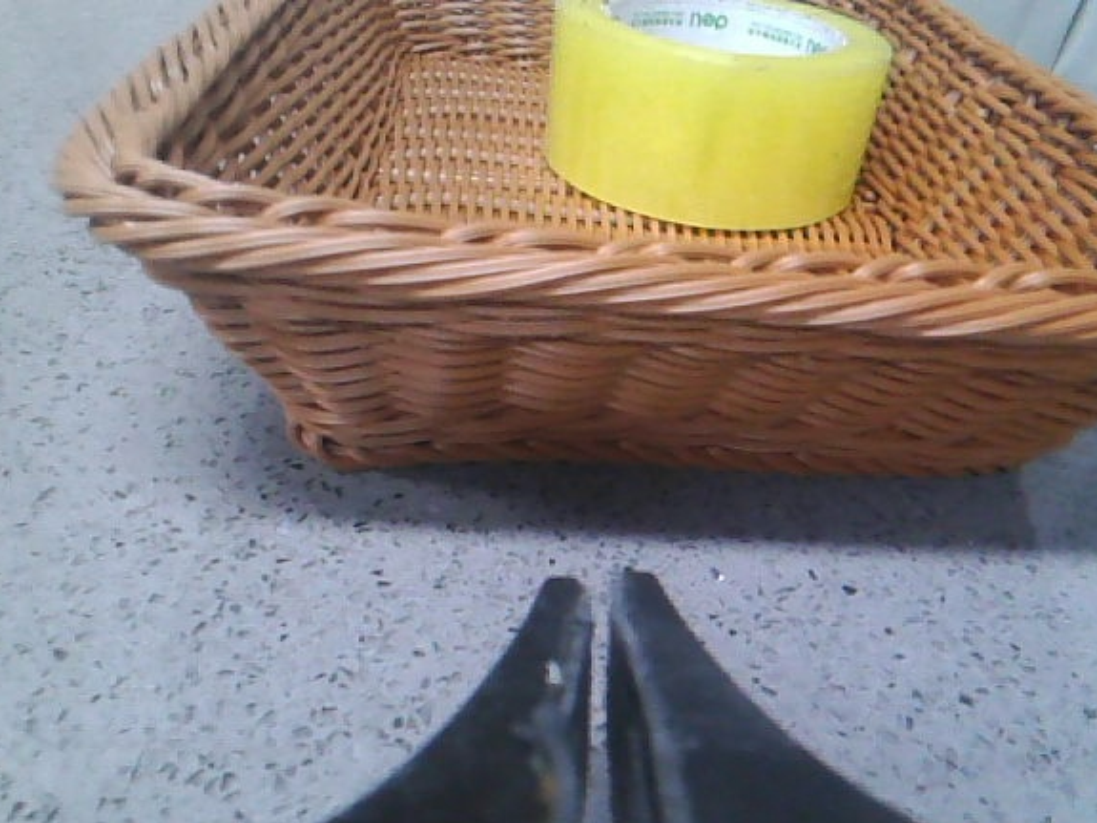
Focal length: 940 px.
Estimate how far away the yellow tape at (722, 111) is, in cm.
30.0
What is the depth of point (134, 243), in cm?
13.8
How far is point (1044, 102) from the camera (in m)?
0.272
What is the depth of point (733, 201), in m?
0.292
